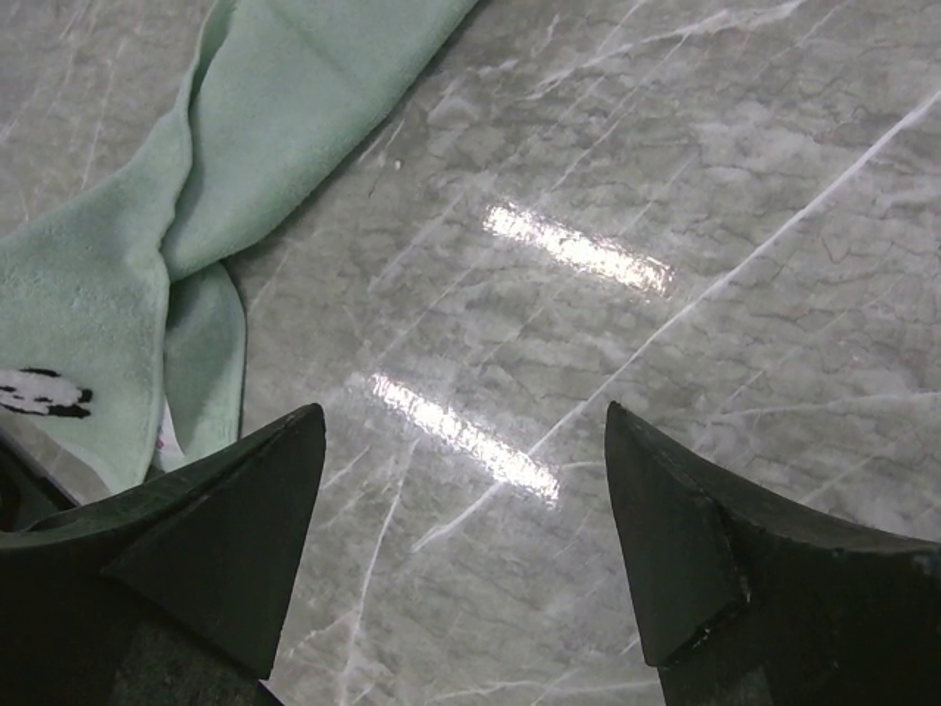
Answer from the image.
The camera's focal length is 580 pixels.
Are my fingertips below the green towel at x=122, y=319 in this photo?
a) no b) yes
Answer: b) yes
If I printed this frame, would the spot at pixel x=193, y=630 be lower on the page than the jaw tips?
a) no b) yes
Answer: b) yes
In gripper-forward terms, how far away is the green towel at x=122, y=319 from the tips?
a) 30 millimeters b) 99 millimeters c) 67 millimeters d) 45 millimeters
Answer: b) 99 millimeters
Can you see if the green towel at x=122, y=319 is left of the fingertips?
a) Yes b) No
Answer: a) Yes
